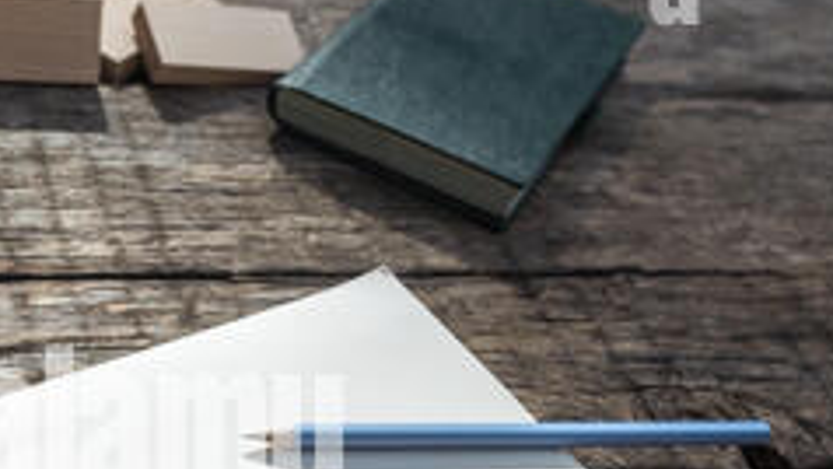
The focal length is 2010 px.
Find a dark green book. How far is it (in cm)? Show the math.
Pixel: (460, 78)
Edges: (271, 110), (635, 40)
Apparent size = √((635 - 271)² + (110 - 40)²) = 371 px
Real size ≈ 15.3 cm
Depth = focal length · real size / apparent size = 2010 · 15.3 / 371 = 82.9 cm
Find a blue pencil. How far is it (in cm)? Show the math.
Pixel: (519, 435)
Edges: (257, 435), (768, 432)
Apparent size = √((768 - 257)² + (435 - 432)²) = 511 px
Real size ≈ 17.4 cm
Depth = focal length · real size / apparent size = 2010 · 17.4 / 511 = 68.4 cm
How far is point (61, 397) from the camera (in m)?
0.673
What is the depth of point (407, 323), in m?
0.731
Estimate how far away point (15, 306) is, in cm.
72.7
